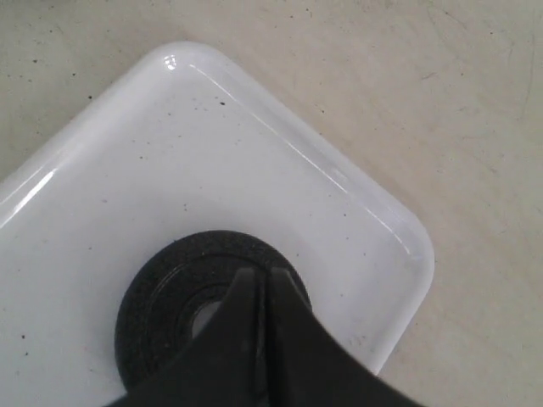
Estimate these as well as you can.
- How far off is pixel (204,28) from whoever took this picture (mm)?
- 250 mm.
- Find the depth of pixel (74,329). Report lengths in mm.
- 195 mm.
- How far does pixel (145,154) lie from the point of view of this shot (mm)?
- 223 mm.
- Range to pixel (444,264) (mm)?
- 241 mm.
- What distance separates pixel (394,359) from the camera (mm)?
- 221 mm.
